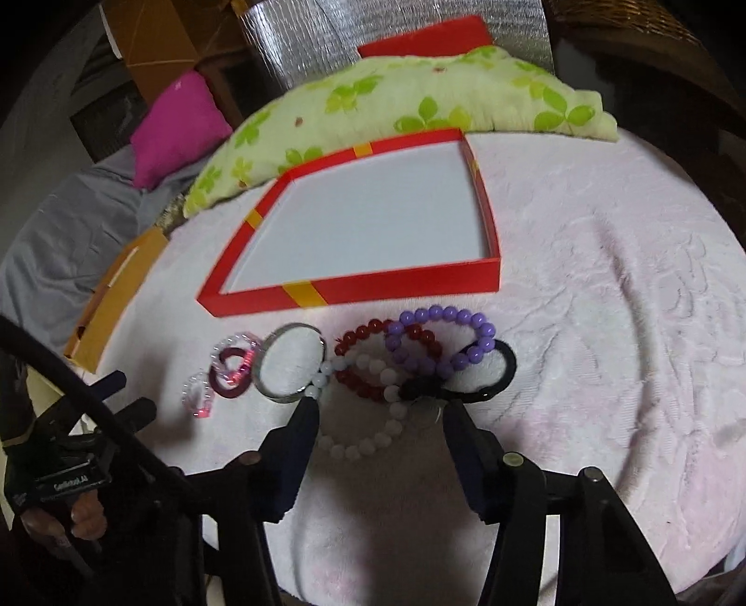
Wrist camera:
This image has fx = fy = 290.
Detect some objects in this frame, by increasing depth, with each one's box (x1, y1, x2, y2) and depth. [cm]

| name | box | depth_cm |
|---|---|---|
| black bracelet | [400, 339, 517, 403] | 14.6 |
| white bead bracelet | [304, 352, 408, 461] | 15.1 |
| purple bead bracelet | [385, 304, 496, 379] | 15.3 |
| black bracelet | [208, 347, 252, 399] | 20.1 |
| silver bangle | [251, 323, 327, 404] | 21.4 |
| green floral pillow | [184, 46, 618, 217] | 45.2 |

